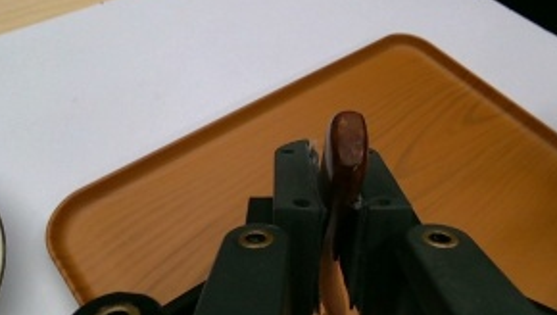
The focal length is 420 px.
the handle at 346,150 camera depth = 8 centimetres.
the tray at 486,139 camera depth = 36 centimetres.
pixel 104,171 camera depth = 30 centimetres.
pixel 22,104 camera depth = 33 centimetres.
